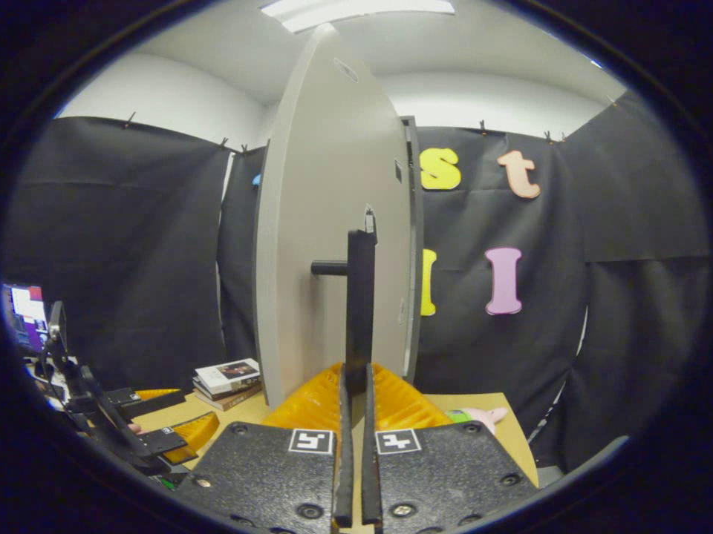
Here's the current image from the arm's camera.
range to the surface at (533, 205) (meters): 0.721
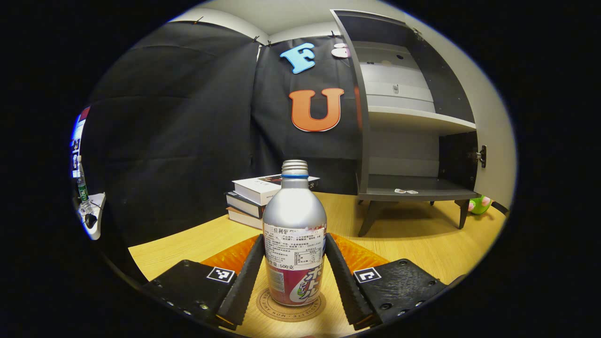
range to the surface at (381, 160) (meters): 0.491
